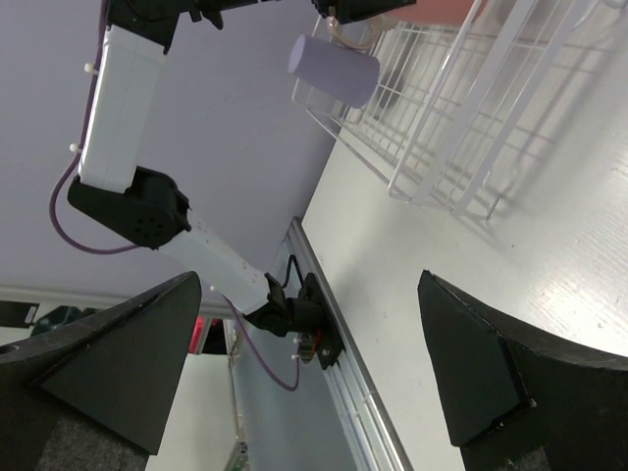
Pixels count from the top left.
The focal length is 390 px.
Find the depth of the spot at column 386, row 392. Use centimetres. roughly 52.8 cm
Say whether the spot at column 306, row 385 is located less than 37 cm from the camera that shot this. no
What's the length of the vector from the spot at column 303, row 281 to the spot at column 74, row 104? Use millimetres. roughly 537 mm
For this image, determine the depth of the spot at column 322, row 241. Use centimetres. roughly 79.4 cm
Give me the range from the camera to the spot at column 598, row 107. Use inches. roughly 13.4 in
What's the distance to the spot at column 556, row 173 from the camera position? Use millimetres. roughly 365 mm
